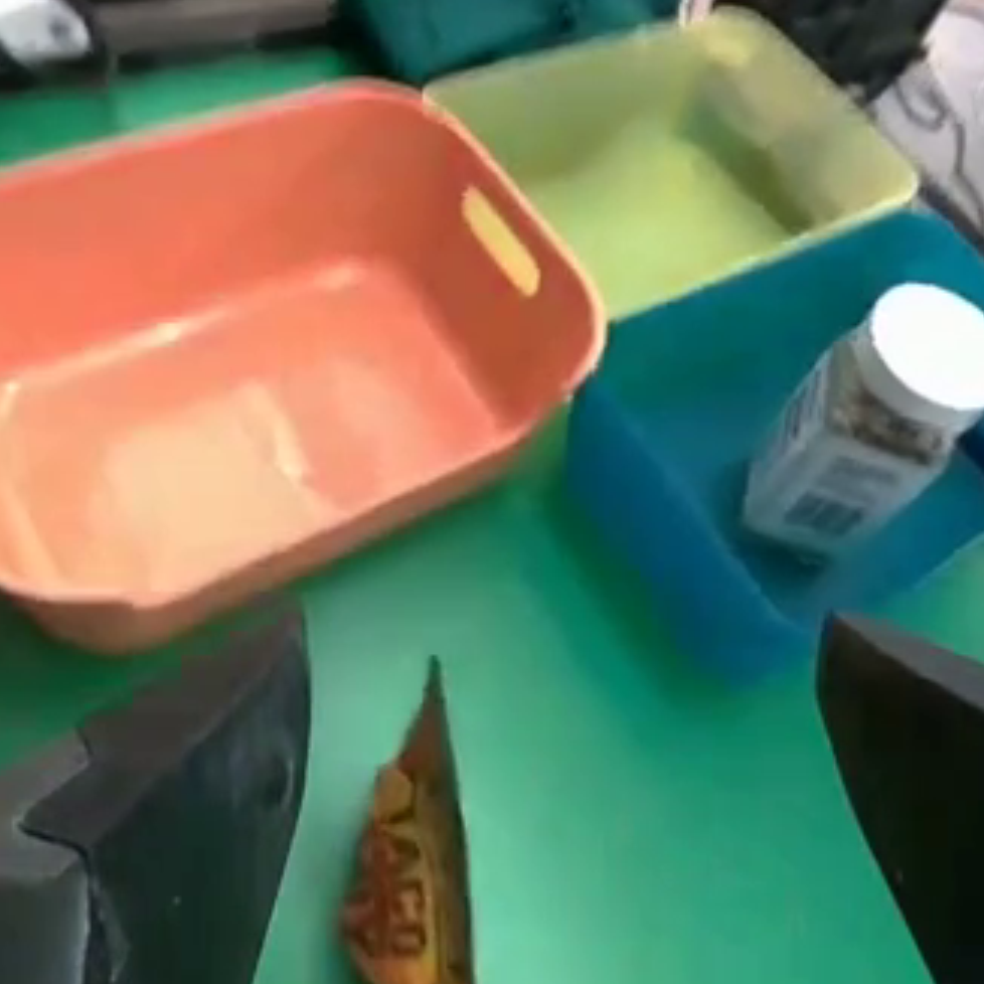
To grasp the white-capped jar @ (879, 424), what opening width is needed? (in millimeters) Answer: ~51 millimeters
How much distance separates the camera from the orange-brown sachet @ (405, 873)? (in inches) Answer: ~8.6 inches
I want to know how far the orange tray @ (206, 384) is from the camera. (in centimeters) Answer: ~36.2 centimeters
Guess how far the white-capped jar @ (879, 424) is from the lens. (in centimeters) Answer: ~29.6 centimeters
